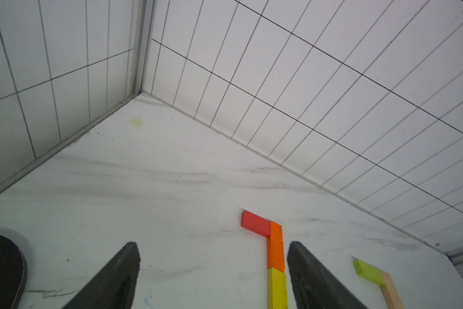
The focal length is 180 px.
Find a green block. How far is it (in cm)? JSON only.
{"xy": [370, 272], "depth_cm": 41.2}
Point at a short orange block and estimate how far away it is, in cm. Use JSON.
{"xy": [275, 246], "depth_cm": 35.7}
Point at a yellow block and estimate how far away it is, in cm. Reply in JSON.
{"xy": [277, 292], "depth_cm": 30.3}
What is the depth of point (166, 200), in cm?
34.8
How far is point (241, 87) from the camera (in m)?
0.492
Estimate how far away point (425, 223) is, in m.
0.582
